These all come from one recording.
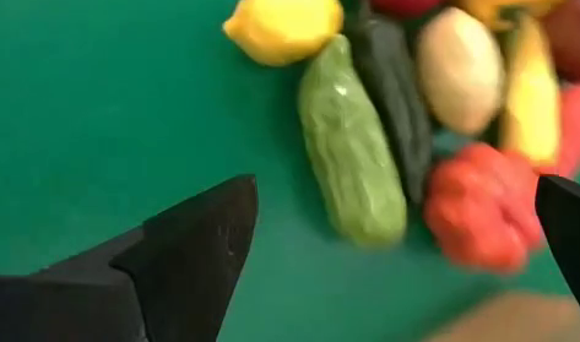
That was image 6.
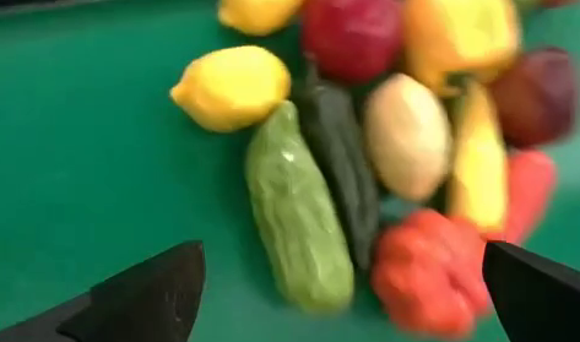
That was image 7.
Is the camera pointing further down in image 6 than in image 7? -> yes
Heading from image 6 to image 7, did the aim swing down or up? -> up
